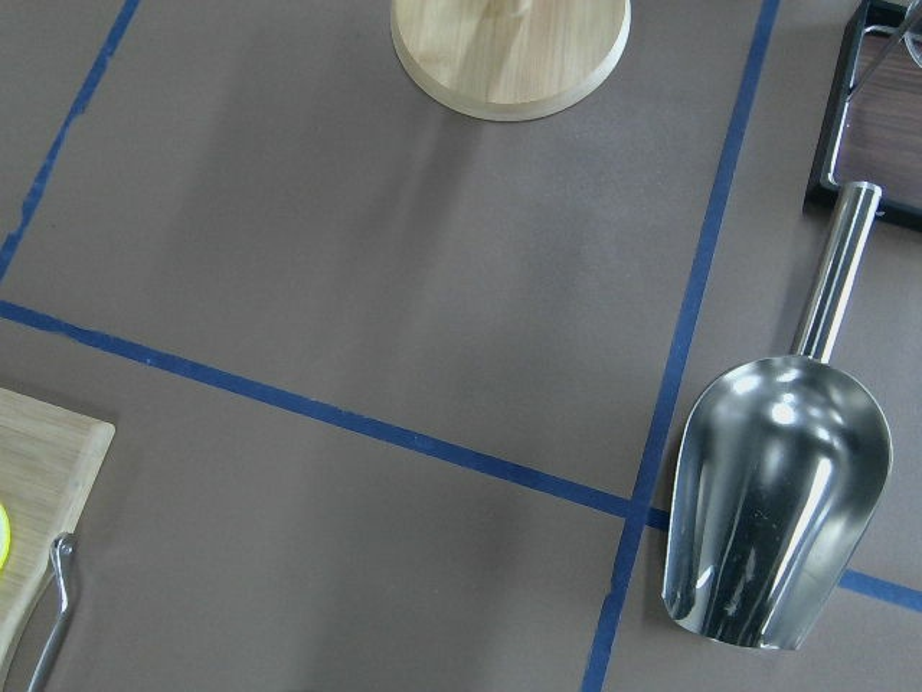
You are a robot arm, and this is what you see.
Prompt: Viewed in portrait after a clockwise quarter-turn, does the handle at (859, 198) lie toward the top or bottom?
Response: Bottom

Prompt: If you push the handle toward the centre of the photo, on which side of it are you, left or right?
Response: Right

